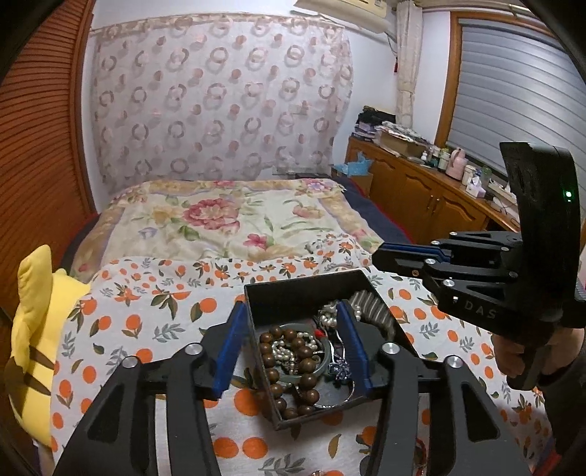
### how far away is the black open box seen at [304, 282] from the camera in this shot
Roughly is fine. Answer in a sentence.
In this image, the depth of the black open box seen at [304, 282] is roughly 0.22 m.

### Tell me the distance from the camera to the surface at [396, 137]. Roughly is fine. Answer in a sentence.
Measured from the camera, the surface at [396, 137] is 1.50 m away.

### Out of the floral quilt seen at [227, 220] and the surface at [422, 185], which one is the farther away? Answer in a sentence.
Of the floral quilt seen at [227, 220] and the surface at [422, 185], the one with the larger depth is the surface at [422, 185].

### What's the range from the camera to the orange-print cloth seen at [147, 319]? Roughly is fine. Answer in a sentence.
The orange-print cloth seen at [147, 319] appears at a camera distance of 0.21 m.

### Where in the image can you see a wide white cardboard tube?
I can't see the wide white cardboard tube here.

